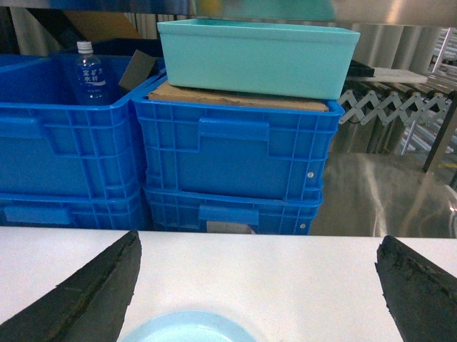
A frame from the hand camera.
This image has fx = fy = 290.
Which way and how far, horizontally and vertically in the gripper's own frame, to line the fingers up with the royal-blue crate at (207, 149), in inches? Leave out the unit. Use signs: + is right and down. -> -2.2, 4.5
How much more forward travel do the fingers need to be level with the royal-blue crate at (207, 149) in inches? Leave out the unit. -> 13.0
